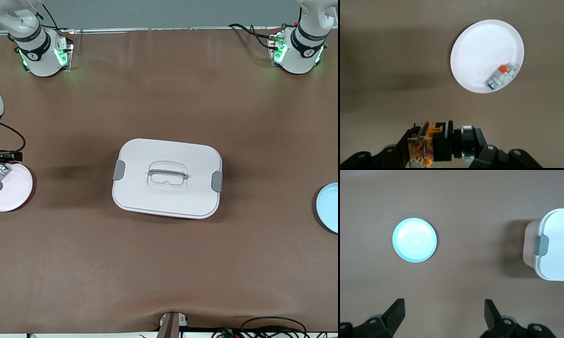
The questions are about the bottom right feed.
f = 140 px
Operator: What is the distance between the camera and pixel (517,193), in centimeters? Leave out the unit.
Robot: 55.2
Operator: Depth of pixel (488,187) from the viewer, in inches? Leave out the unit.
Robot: 21.5
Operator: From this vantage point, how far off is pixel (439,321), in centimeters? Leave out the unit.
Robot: 64.0
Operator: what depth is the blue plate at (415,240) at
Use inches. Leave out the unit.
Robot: 22.5
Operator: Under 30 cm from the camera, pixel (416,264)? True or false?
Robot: False.
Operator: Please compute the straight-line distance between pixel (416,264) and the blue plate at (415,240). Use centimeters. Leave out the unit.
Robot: 10.6
